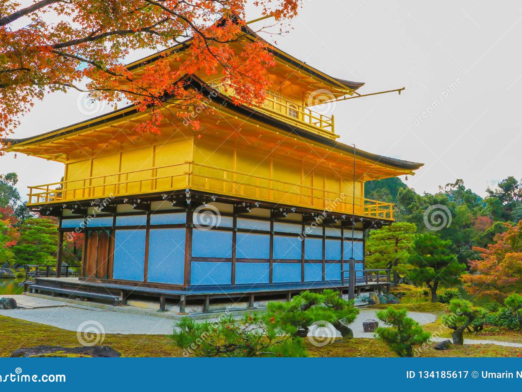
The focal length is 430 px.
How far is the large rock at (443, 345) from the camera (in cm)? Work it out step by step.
Opposite edges: (433, 347), (451, 343)
True size ≈ 37.8 cm
Size in the image = √((451 − 433)² + (347 − 343)²) = 18 px
Depth = focal length × true size ÷ size in the image = 430 × 37.8 ÷ 18 = 903.0 cm
